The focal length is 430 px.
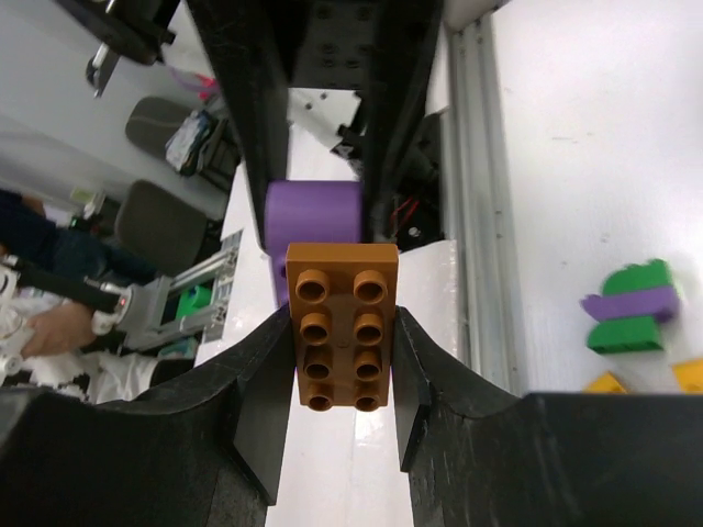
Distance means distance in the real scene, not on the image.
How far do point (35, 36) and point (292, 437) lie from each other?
274.2 centimetres

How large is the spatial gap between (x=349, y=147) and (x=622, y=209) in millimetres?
270

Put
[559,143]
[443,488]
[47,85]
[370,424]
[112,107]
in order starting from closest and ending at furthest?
[443,488], [559,143], [370,424], [47,85], [112,107]

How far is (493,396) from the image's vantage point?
0.07 metres

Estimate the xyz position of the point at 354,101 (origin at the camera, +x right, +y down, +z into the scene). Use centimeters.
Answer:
(-0.7, -16.8, 45.4)

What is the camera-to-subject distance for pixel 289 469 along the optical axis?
0.56 m

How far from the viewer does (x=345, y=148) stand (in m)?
0.47

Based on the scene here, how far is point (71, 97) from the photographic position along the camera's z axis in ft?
7.82

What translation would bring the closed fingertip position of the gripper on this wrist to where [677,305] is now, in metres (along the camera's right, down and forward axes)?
(0.242, 0.015, 0.169)

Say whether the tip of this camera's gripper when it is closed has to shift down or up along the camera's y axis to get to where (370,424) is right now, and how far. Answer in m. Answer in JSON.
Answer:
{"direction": "down", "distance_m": 0.168}

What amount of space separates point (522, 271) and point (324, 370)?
339 mm

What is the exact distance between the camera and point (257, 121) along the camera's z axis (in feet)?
0.47

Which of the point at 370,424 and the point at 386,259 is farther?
the point at 370,424

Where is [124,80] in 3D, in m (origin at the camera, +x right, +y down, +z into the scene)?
(-1.405, -1.069, 2.534)

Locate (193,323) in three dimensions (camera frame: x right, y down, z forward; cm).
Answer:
(-33.6, 12.6, 86.3)

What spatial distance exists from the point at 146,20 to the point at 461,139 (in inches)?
14.71

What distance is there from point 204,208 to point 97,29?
2.66m

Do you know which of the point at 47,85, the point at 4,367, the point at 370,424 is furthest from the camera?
the point at 47,85

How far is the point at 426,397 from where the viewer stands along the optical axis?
0.246 ft

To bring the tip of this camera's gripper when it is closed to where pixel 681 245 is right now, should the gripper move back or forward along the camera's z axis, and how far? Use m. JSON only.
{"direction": "forward", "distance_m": 0.191}

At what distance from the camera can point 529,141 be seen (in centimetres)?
48.1

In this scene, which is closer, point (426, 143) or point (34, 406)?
point (34, 406)

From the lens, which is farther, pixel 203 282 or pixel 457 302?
pixel 203 282

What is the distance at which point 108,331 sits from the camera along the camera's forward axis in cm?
99.5

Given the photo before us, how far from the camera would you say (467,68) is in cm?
60.8

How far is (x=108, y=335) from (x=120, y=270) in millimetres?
1376

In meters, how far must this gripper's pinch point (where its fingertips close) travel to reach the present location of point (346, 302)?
0.03
